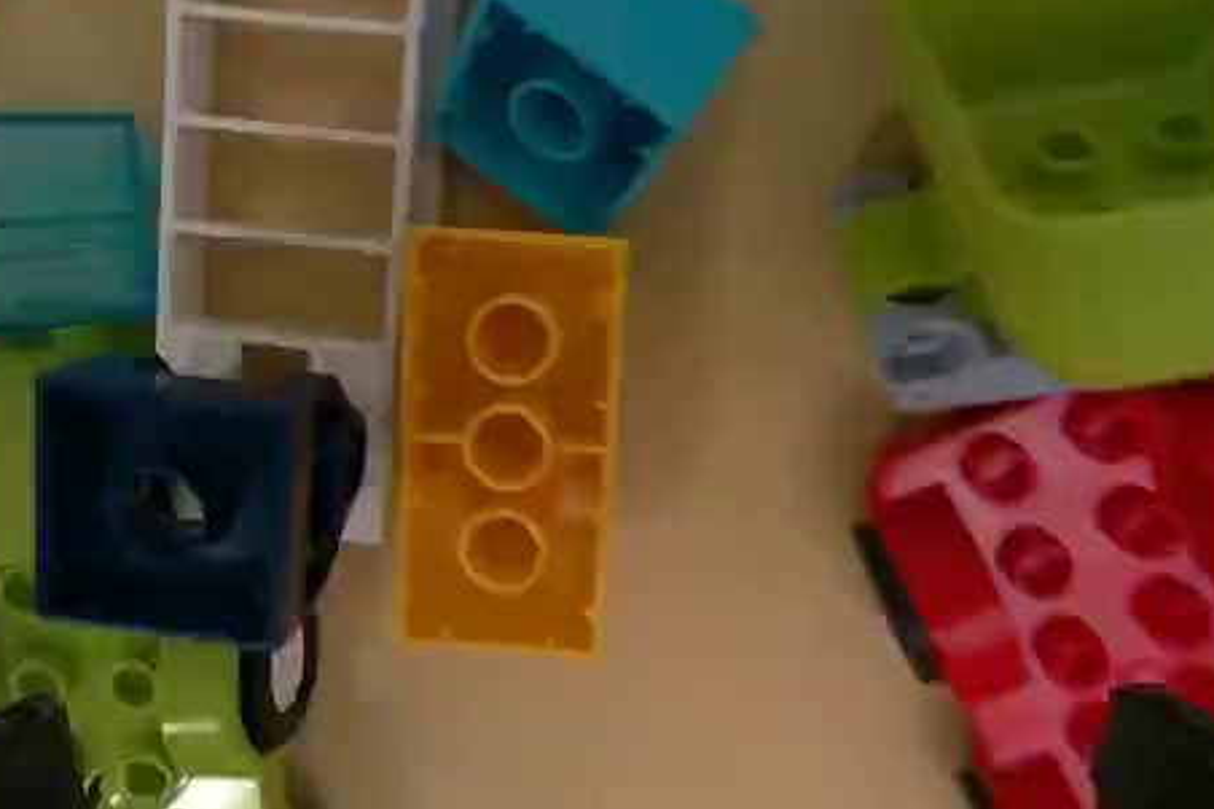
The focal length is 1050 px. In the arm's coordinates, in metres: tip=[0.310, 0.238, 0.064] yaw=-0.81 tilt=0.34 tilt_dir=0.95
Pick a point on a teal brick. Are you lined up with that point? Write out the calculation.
Teal brick: pixel (629, 9)
Going straight down, the gripper lands at: (620, 543)
Offset right in the picture ≈ 0.002 m
Offset up in the picture ≈ 0.076 m
Picture right, in the arm's axes = (cos(yaw), sin(yaw)) = (cos(-0.81), sin(-0.81)) = (0.689, -0.724)
Picture up, in the arm's axes = (-sin(yaw), cos(yaw)) = (0.724, 0.689)
Move = offset right * picture right + offset up * picture up = 0.002 * (0.689, -0.724) + 0.076 * (0.724, 0.689) = (0.056, 0.051) m
New position = tip + move = (0.310, 0.238) + (0.056, 0.051) = (0.366, 0.289) m
Length of the move = sqrt(0.056^2 + 0.051^2) = 0.076 m
Lined up (within 0.02 m)? 0.076 >= 0.02, so no
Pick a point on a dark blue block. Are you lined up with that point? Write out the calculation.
Dark blue block: pixel (162, 587)
Going straight down, the gripper lands at: (620, 543)
Offset right in the picture ≈ -0.060 m
Offset up in the picture ≈ -0.001 m
Picture right, in the arm's axes = (cos(yaw), sin(yaw)) = (cos(-0.81), sin(-0.81)) = (0.689, -0.724)
Picture up, in the arm's axes = (-sin(yaw), cos(yaw)) = (0.724, 0.689)
Move = offset right * picture right + offset up * picture up = -0.060 * (0.689, -0.724) + (-0.001) * (0.724, 0.689) = (-0.042, 0.043) m
New position = tip + move = (0.310, 0.238) + (-0.042, 0.043) = (0.268, 0.281) m
Length of the move = sqrt((-0.042)^2 + 0.043^2) = 0.060 m
Lined up (within 0.02 m)? 0.060 >= 0.02, so no
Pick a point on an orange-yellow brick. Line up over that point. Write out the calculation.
Orange-yellow brick: pixel (508, 571)
Going straight down, the gripper lands at: (620, 543)
Offset right in the picture ≈ -0.017 m
Offset up in the picture ≈ -0.005 m
Picture right, in the arm's axes = (cos(yaw), sin(yaw)) = (cos(-0.81), sin(-0.81)) = (0.689, -0.724)
Picture up, in the arm's axes = (-sin(yaw), cos(yaw)) = (0.724, 0.689)
Move = offset right * picture right + offset up * picture up = -0.017 * (0.689, -0.724) + (-0.005) * (0.724, 0.689) = (-0.015, 0.009) m
New position = tip + move = (0.310, 0.238) + (-0.015, 0.009) = (0.295, 0.247) m
Length of the move = sqrt((-0.015)^2 + 0.009^2) = 0.017 m
Lined up before moving (within 0.02 m)? 0.017 < 0.02, so yes
